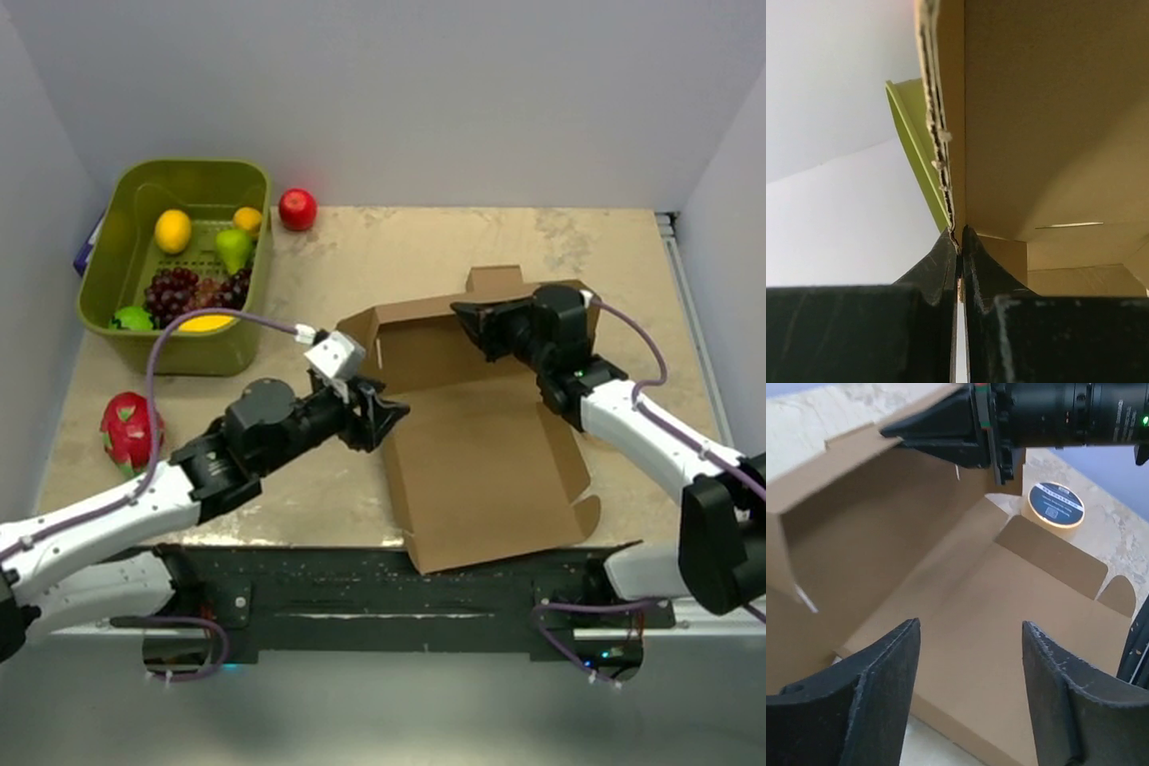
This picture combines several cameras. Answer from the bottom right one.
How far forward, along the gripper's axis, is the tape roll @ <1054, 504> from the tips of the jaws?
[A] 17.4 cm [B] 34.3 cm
B
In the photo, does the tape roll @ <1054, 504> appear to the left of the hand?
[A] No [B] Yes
A
